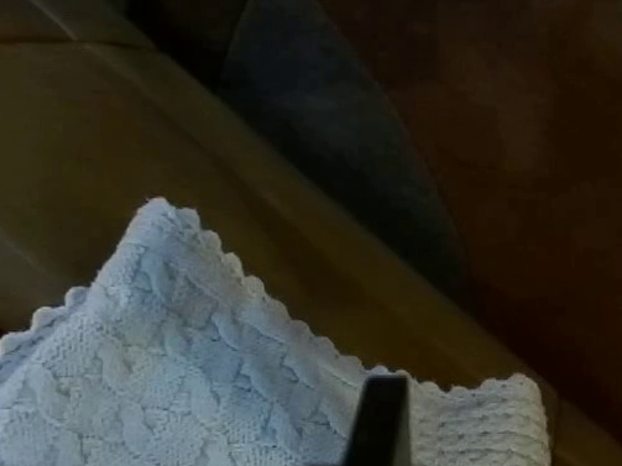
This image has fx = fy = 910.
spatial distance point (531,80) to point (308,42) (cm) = 32
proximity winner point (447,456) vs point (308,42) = point (447,456)
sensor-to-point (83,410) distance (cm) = 58
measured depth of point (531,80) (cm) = 122
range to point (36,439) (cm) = 58
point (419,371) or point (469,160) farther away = point (469,160)
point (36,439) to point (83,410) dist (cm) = 3
